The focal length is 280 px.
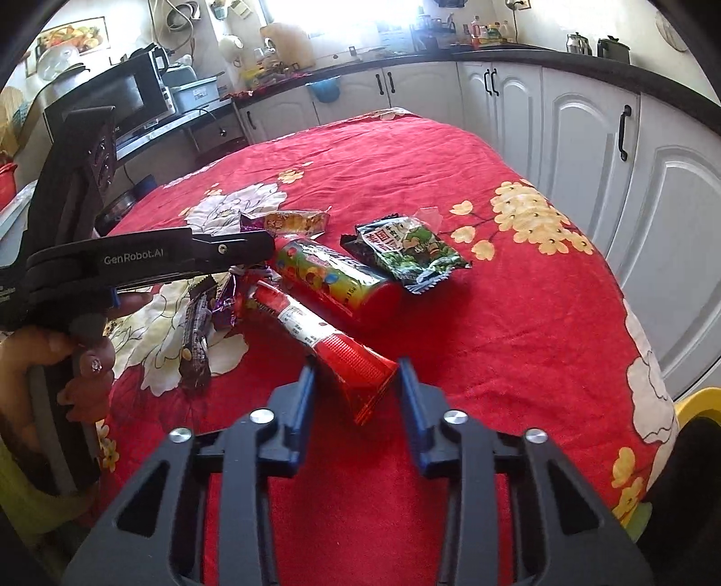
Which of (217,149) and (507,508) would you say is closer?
(507,508)

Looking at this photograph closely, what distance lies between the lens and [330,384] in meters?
0.121

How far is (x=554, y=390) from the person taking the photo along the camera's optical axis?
9.1cm

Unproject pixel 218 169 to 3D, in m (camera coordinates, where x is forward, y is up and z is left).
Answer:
(0.480, 0.263, 0.292)

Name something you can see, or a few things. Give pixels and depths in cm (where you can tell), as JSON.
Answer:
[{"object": "tube", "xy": [334, 280], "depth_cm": 13.4}, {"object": "microwave", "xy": [135, 95]}, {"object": "green wrapper", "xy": [415, 253], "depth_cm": 15.1}, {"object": "red wrapper", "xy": [325, 334], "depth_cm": 11.5}]

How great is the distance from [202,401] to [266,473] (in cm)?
9.1

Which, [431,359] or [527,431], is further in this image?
[431,359]

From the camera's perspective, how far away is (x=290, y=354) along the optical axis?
0.460 ft

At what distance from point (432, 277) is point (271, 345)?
93 millimetres

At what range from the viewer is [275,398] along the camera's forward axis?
0.293ft

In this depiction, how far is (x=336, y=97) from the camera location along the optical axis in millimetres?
1188

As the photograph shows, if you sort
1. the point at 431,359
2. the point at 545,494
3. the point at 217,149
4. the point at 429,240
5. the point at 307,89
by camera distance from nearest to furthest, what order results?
the point at 545,494, the point at 431,359, the point at 429,240, the point at 307,89, the point at 217,149

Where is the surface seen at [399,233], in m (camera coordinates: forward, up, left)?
(0.159, 0.037, -0.024)

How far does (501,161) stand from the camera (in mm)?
226

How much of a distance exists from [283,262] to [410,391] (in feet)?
0.349

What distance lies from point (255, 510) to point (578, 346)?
139mm

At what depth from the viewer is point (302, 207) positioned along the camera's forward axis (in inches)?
9.64

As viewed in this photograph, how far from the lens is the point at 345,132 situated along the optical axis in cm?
42.8
